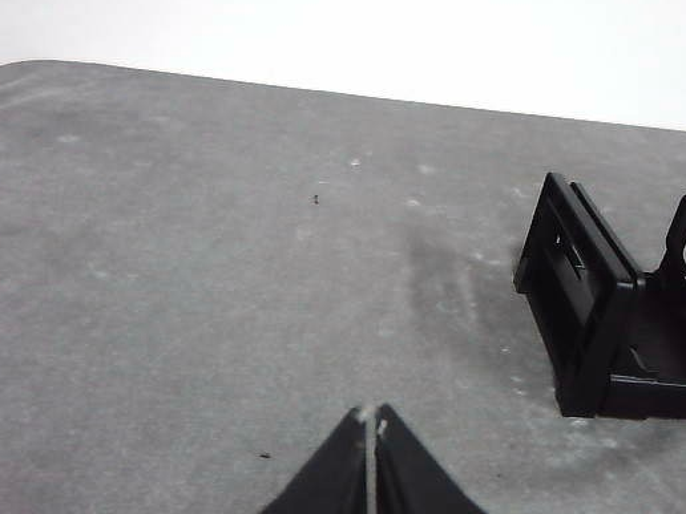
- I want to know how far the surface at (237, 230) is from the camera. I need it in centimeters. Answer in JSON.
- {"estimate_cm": 42}
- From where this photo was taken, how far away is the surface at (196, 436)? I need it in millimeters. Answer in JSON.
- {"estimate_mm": 262}
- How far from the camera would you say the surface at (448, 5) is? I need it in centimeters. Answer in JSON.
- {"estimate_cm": 65}
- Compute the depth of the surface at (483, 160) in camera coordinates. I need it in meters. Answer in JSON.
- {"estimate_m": 0.58}
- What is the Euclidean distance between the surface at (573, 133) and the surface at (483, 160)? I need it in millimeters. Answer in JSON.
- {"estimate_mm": 164}
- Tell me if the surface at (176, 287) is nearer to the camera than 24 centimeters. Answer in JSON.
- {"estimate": false}
